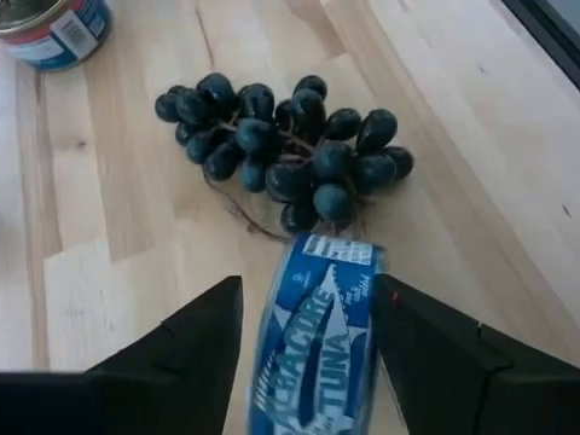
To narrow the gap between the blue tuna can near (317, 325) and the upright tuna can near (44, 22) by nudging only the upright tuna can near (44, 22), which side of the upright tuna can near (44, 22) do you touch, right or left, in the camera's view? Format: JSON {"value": "left"}
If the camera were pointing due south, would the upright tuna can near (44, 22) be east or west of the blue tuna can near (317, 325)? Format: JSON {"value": "east"}
